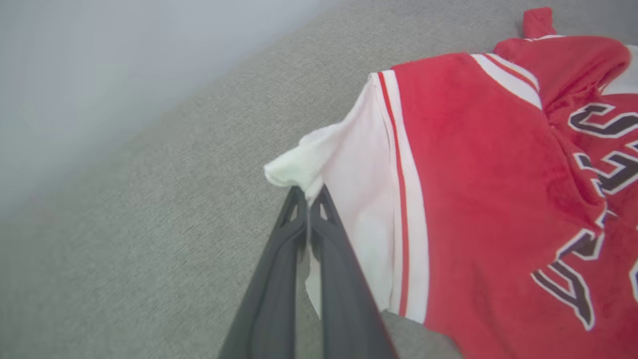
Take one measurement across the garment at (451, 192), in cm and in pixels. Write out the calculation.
True size ≈ 19.1 cm
Edge pixels: (451, 54), (451, 337)
Size in the image = 337 − 54 = 283 px
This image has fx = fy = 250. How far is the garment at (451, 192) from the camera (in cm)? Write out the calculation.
Distance from the camera = focal length × true size / size in the image = 250 × 19.1 / 283 = 16.9 cm
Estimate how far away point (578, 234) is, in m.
0.14
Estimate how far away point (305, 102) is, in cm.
23.5
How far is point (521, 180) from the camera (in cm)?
14.9
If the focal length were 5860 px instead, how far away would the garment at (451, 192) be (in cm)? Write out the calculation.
Distance from the camera = focal length × true size / size in the image = 5860 × 19.1 / 283 = 395.5 cm
